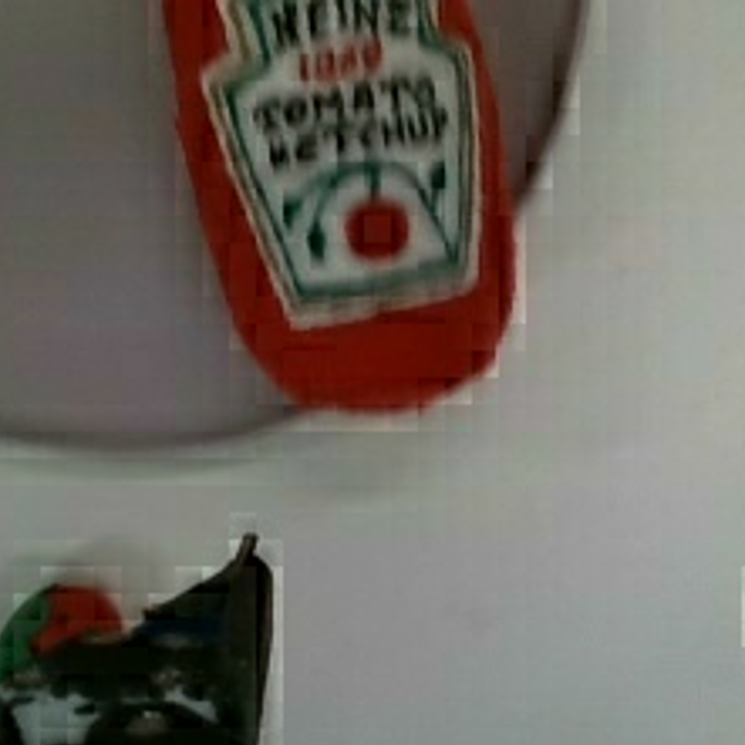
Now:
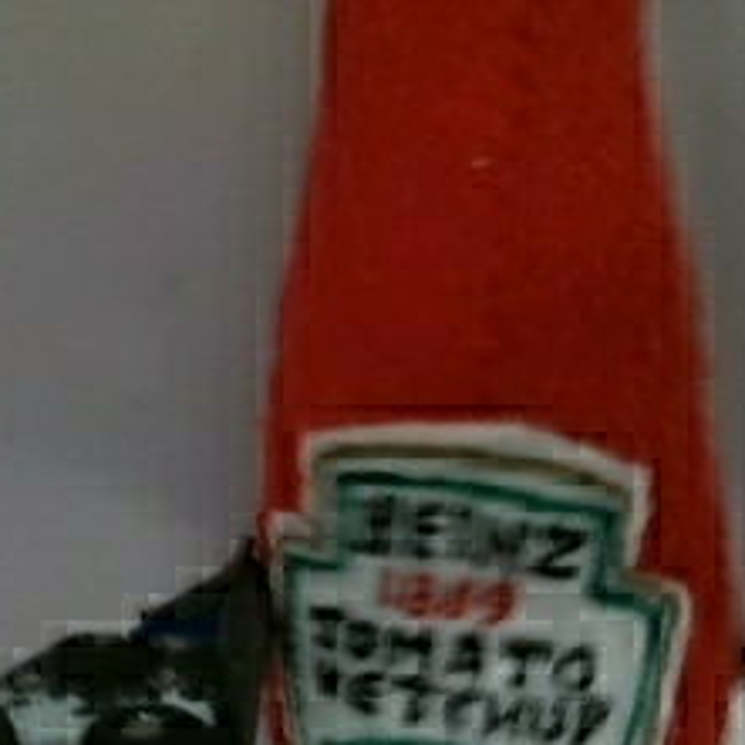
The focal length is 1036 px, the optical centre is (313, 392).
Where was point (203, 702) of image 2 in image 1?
on the gripper
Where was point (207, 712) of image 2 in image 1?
on the gripper
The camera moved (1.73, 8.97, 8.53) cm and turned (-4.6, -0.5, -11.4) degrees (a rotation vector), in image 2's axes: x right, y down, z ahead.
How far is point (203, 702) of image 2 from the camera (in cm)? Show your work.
Match in image 1: it moves with the camera, so can't triangulate
Estimated depth ≈ 10.9 cm
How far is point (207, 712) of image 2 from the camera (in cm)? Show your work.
Match in image 1: it moves with the camera, so can't triangulate
Estimated depth ≈ 10.7 cm
